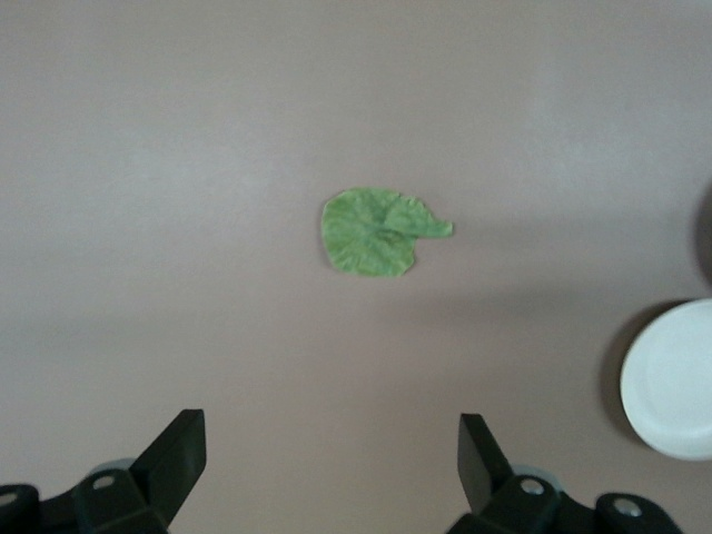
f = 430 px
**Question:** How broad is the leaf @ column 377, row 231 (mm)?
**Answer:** About 98 mm, judging by the image.

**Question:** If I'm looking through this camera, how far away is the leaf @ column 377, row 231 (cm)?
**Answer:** Approximately 49.5 cm.

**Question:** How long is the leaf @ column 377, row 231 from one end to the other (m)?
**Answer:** around 0.150 m

